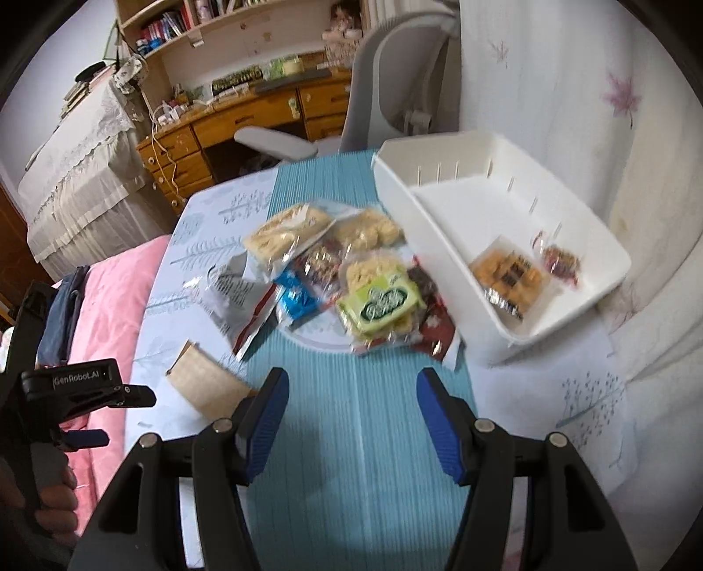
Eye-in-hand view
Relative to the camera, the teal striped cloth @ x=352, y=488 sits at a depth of 204 millimeters.
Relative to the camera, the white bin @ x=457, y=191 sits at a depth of 396 millimeters.
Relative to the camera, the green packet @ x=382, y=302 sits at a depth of 234 millimeters.
